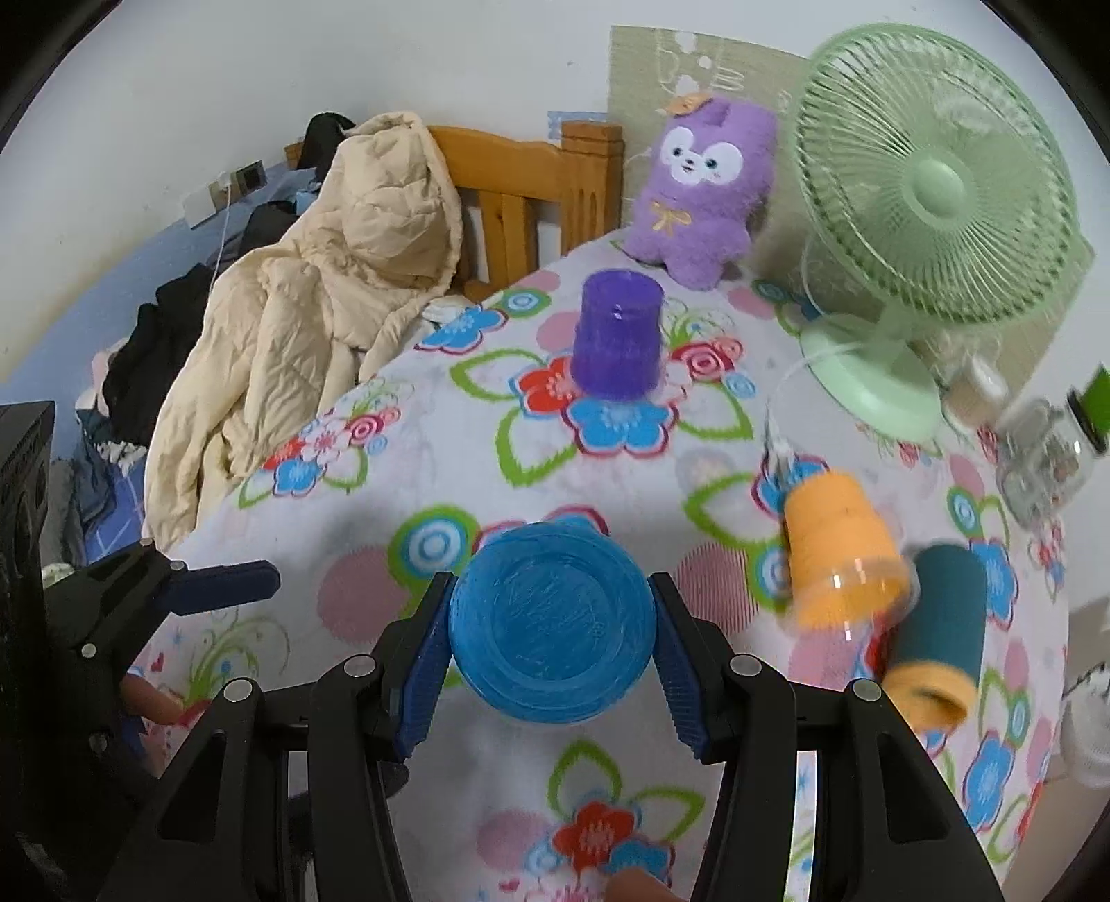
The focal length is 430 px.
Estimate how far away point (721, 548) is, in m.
0.23
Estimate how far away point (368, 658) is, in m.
0.08
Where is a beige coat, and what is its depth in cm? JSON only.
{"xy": [372, 252], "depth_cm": 50.7}
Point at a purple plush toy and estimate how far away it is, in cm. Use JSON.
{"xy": [714, 155], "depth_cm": 30.5}
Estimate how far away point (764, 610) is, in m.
0.21
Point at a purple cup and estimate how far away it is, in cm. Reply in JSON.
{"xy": [618, 343], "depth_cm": 26.2}
